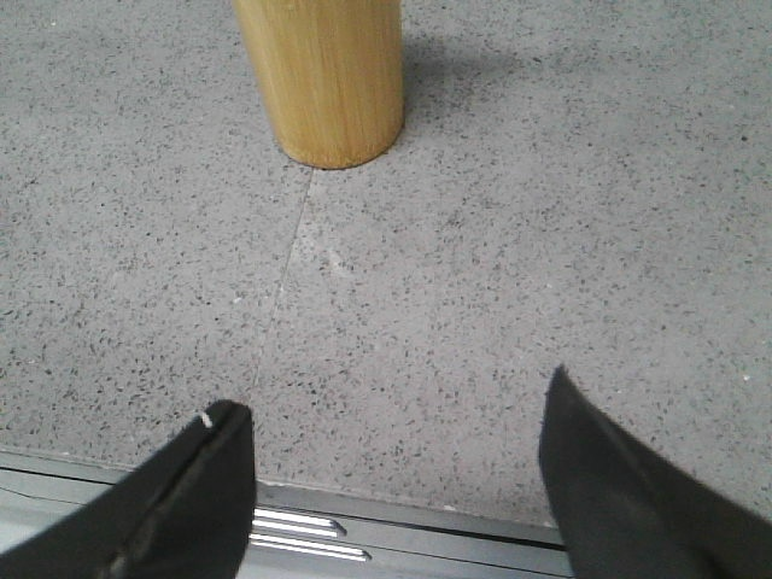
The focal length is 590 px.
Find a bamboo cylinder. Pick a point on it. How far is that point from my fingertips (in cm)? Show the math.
Where the fingertips would meet: pixel (397, 438), depth ≈ 11.7 cm
Bamboo cylinder: pixel (326, 57), depth ≈ 27.5 cm
Ahead = object depth − fingertip depth = 27.5 − 11.7 = 15.8 cm
Right of the fingertips ≈ -2.9 cm
Down from the fingertips ≈ -13.2 cm
Total distance = √(ahead² + right² + down²) = √(15.8² + (-2.9)² + (-13.2)²) = 20.8 cm
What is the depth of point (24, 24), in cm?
43.5
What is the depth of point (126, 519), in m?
0.074
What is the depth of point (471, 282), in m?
0.299
